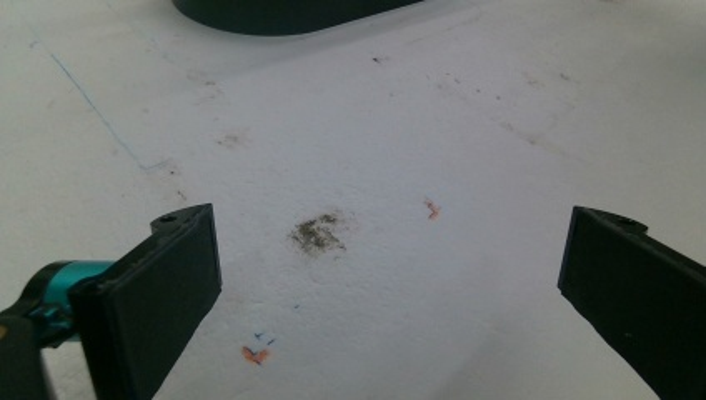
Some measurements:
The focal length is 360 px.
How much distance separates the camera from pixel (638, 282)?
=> 72mm.
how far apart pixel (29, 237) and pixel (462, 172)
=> 194mm.
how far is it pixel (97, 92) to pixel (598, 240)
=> 244mm.
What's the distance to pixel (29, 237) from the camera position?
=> 140mm.
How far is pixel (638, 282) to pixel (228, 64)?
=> 240mm.
